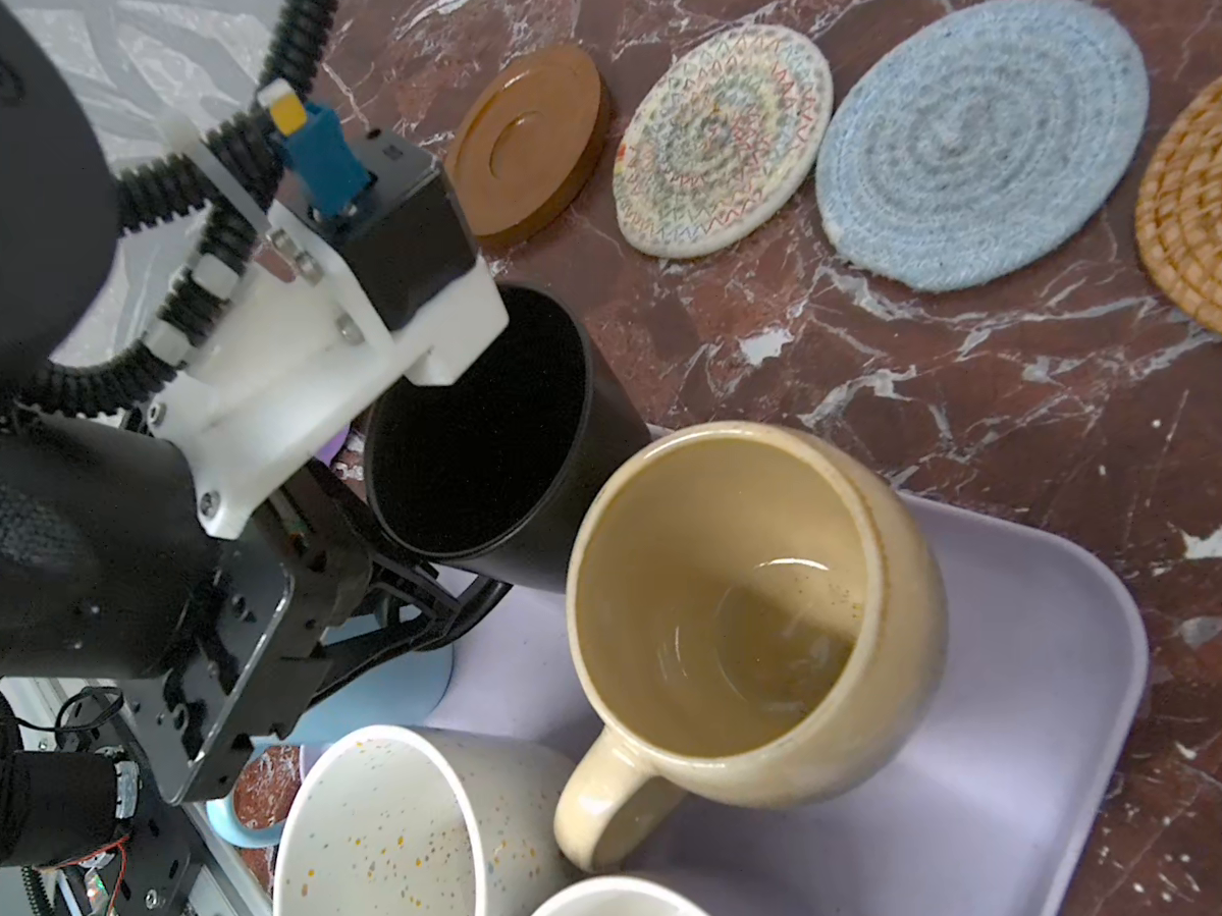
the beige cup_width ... 3.8 in
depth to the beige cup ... 9.7 in
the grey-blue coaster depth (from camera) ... 9.9 in
